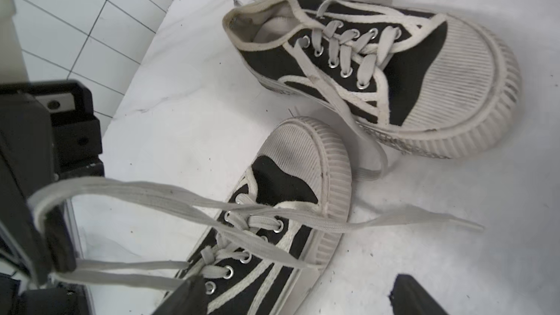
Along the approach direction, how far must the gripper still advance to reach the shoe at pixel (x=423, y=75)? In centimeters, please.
10.1 centimeters forward.

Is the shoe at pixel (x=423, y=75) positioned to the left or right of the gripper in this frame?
It's right for the shoe at pixel (x=423, y=75).

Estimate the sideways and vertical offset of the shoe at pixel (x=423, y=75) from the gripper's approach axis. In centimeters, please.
It's 7.8 centimeters right and 5.3 centimeters up in the gripper's frame.

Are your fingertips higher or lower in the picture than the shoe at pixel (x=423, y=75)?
The fingertips are lower in the picture.

